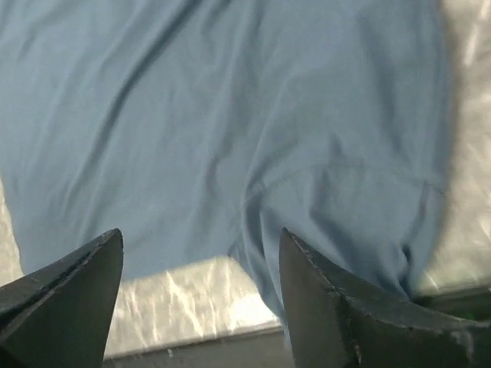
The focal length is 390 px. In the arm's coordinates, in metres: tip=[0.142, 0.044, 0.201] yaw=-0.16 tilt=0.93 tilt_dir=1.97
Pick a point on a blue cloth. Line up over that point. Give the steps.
Blue cloth: at (201, 104)
Spot straight below the gripper: (354, 189)
Offset right in the picture ≈ -0.150 m
Offset up in the picture ≈ 0.074 m
Picture right, in the arm's axes = (cos(yaw), sin(yaw)) = (cos(-0.16), sin(-0.16)) = (0.987, -0.159)
Picture up, in the arm's axes = (-sin(yaw), cos(yaw)) = (0.159, 0.987)
Move = offset right × picture right + offset up × picture up = -0.150 × (0.987, -0.159) + 0.074 × (0.159, 0.987) = (-0.136, 0.097) m
Goal = tip + move = (0.142, 0.044) + (-0.136, 0.097) = (0.006, 0.141) m
Distance to move = √((-0.136)² + 0.097²) = 0.167 m
Lined up before the move (within 0.02 m)? 0.167 ≥ 0.02, so no
